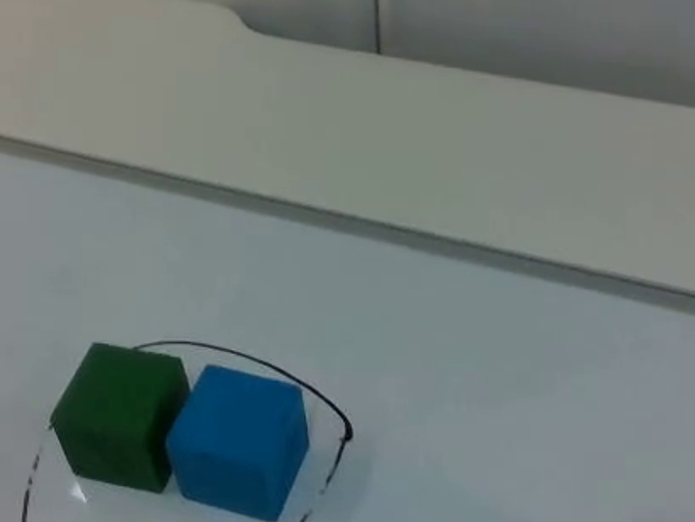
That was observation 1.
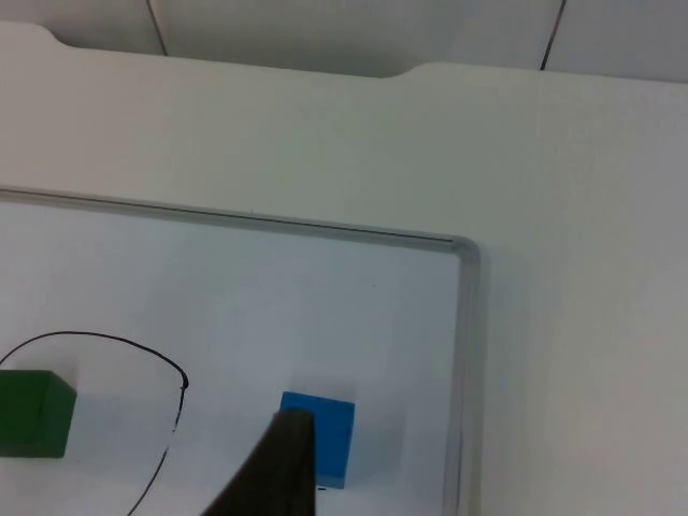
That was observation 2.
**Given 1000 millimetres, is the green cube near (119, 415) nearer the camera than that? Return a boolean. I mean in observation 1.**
true

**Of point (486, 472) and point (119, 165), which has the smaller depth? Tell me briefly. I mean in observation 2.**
Point (486, 472) is in front.

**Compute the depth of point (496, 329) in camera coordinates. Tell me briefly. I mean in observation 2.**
Point (496, 329) sits about 517 millimetres away.

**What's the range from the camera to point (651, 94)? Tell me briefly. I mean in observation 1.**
751 millimetres.

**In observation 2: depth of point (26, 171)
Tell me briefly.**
Maybe 607 millimetres.

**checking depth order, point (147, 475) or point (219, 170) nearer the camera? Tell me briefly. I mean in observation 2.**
Point (147, 475) is in front.

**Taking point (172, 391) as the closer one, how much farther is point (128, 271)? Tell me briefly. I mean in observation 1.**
It's 134 millimetres deeper.

